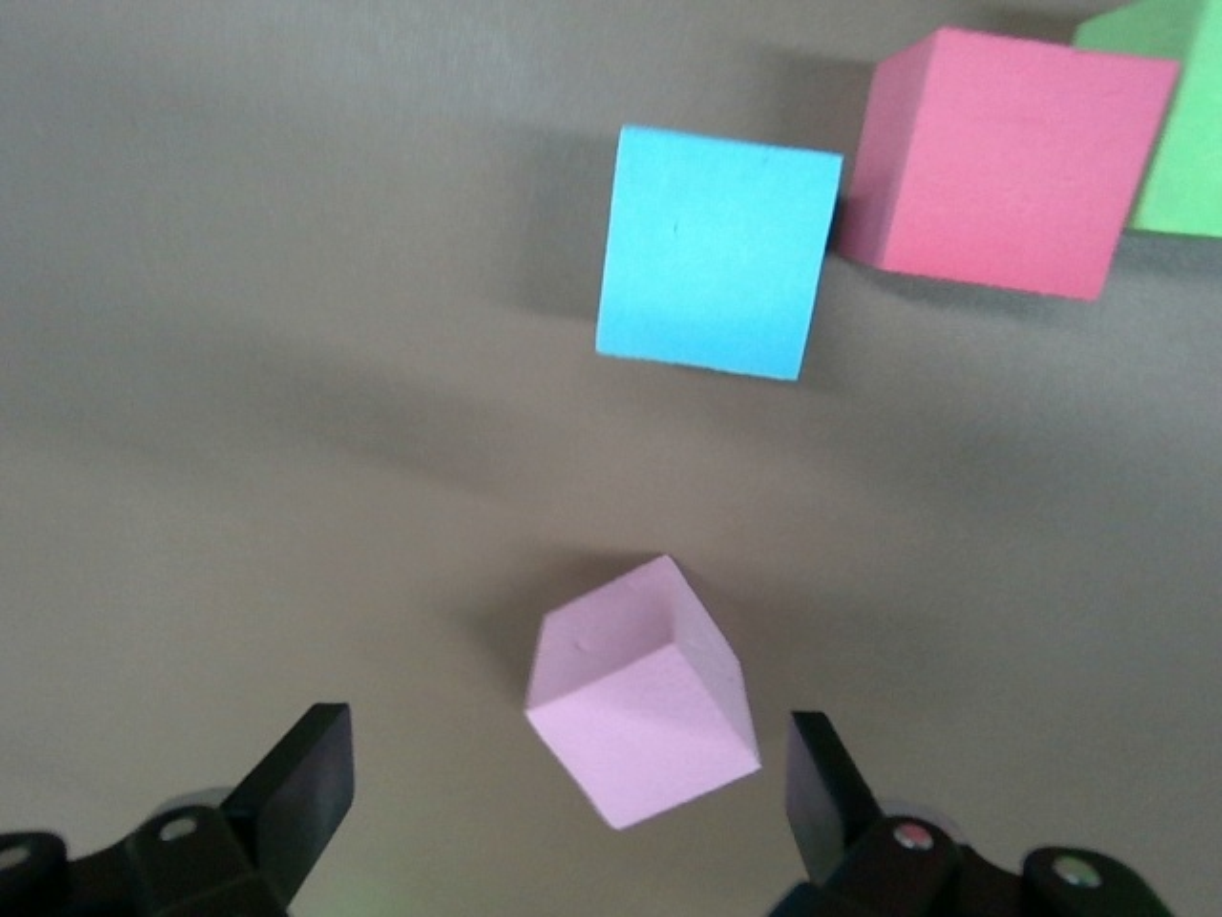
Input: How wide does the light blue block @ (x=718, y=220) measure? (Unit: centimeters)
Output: Side to side, the width of the light blue block @ (x=718, y=220) is about 5.8 cm.
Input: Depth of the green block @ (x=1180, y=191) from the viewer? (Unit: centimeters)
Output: In this image, the depth of the green block @ (x=1180, y=191) is roughly 19.3 cm.
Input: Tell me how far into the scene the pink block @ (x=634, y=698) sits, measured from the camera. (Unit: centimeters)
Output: In this image, the depth of the pink block @ (x=634, y=698) is roughly 24.1 cm.
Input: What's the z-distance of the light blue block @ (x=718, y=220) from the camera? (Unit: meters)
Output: The estimated depth of the light blue block @ (x=718, y=220) from the camera is 0.199 m.
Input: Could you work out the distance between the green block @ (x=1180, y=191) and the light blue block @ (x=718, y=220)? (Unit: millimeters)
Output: Between the green block @ (x=1180, y=191) and the light blue block @ (x=718, y=220), the distance is 121 mm.
